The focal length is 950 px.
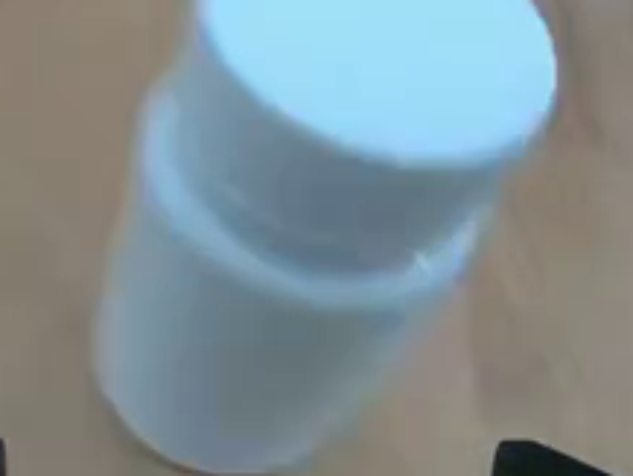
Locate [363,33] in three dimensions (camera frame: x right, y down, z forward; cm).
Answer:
(0.4, -1.9, 9.5)

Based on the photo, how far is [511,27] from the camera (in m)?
0.101

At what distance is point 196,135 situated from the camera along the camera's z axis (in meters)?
0.096

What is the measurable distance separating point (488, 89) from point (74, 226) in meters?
0.084

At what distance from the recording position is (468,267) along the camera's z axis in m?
0.178

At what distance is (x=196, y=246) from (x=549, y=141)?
0.120m

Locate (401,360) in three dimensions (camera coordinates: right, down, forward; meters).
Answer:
(0.013, 0.021, 0.161)

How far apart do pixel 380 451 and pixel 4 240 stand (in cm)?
6.9

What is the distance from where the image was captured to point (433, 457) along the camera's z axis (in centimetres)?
15.3

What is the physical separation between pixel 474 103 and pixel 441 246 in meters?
0.018

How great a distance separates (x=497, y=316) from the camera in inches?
6.84

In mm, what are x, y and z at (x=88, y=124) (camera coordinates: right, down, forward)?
(-41, -21, 169)

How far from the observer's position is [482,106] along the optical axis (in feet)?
0.306

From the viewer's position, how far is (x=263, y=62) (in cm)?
8.8

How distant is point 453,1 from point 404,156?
0.076 feet

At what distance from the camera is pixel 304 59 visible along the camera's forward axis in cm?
9.0

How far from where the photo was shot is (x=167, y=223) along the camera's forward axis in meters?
0.104
